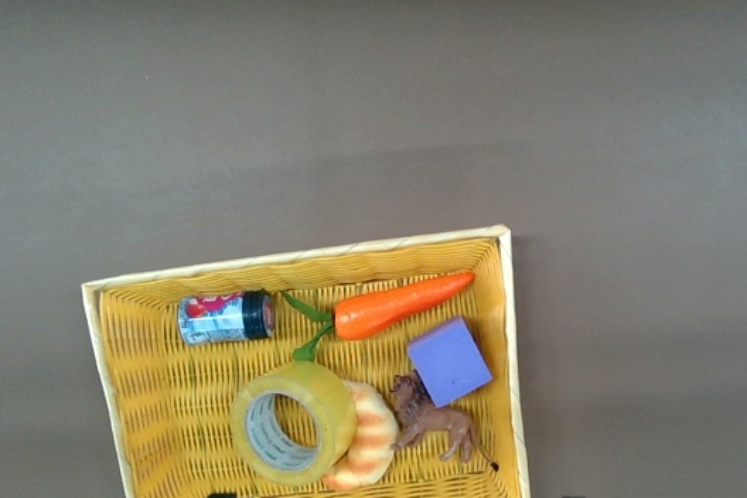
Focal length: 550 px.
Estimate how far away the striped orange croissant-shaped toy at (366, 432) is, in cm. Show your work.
True size ~ 10.0 cm
Endpoints: (354, 487), (376, 390)
Size in the image = sqrt((376 - 354)**2 + (487 - 390)**2) = 99 px
Distance = focal length * true size / size in the image = 550 * 10.0 / 99 = 55.6 cm
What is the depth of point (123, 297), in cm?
51.8
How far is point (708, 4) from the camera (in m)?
0.533
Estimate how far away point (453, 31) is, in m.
0.532
